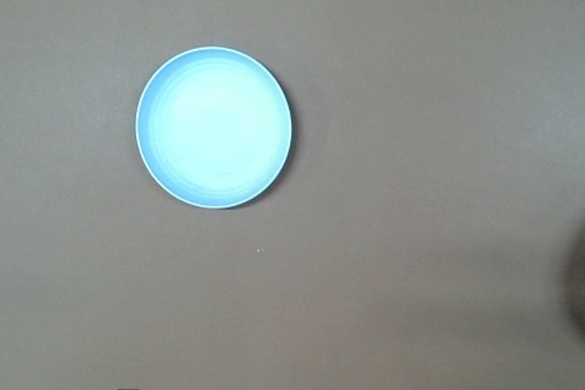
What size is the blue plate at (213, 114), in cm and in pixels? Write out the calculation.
True span ≈ 19.9 cm
Opposite edges: (213, 48), (213, 208)
Span in the image = 208 - 48 = 160 px
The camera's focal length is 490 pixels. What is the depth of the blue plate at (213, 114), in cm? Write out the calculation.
Depth = focal length × true span / span in the image = 490 × 19.9 / 160 = 60.9 cm
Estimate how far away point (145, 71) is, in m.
0.625
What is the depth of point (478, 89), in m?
0.606
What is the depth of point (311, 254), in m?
0.648
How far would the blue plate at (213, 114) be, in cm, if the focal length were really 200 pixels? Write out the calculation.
Depth = focal length × true span / span in the image = 200 × 19.9 / 160 = 24.9 cm
